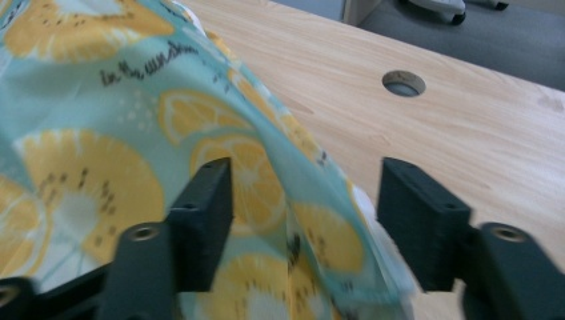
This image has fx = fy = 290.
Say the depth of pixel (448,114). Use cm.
30.2
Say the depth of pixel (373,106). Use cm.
31.0
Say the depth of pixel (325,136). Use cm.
28.5
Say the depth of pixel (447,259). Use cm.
7.1
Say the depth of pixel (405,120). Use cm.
29.7
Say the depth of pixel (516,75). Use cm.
122.5
